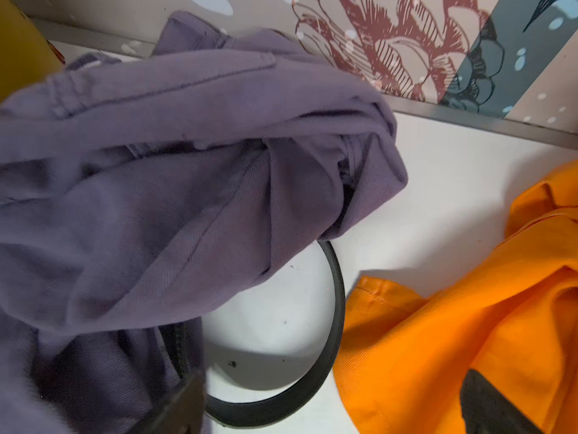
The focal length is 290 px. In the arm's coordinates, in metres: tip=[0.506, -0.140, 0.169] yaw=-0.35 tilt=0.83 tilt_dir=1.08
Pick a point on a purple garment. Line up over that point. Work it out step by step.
Purple garment: at (145, 182)
Where the gripper would land: (302, 354)
Offset right in the image ≈ -0.095 m
Offset up in the image ≈ 0.088 m
Image right, in the arm's axes = (cos(yaw), sin(yaw)) = (cos(-0.35), sin(-0.35)) = (0.939, -0.343)
Image up, in the arm's axes = (-sin(yaw), cos(yaw)) = (0.343, 0.939)
Move = offset right × image right + offset up × image up = -0.095 × (0.939, -0.343) + 0.088 × (0.343, 0.939) = (-0.059, 0.115) m
Goal = tip + move = (0.506, -0.140) + (-0.059, 0.115) = (0.447, -0.025) m
Length of the move = √((-0.059)² + 0.115²) = 0.129 m
Lined up to begin with (within 0.02 m)? 0.129 ≥ 0.02, so no
